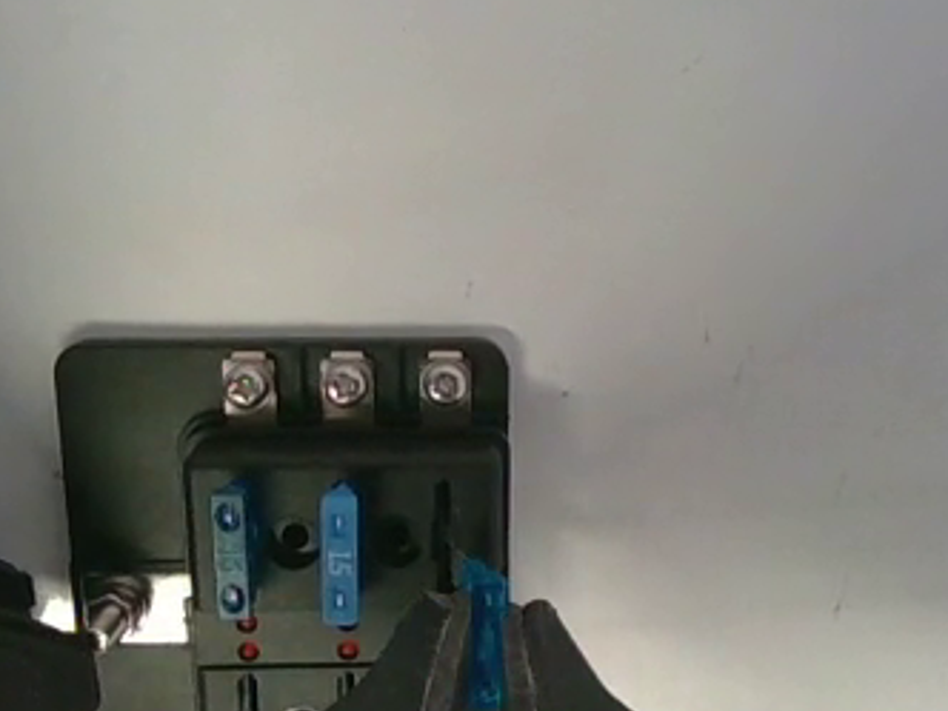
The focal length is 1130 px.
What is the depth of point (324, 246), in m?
0.17
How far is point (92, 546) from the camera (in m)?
0.18
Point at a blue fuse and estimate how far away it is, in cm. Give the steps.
Pixel: (341, 563)
Opposite edges: (341, 483), (341, 626)
Apparent size = 626 - 483 = 143 px
Physical size ≈ 2.2 cm
Depth = focal length × physical size / apparent size = 1130 × 2.2 / 143 = 17.4 cm
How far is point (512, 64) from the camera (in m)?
0.17
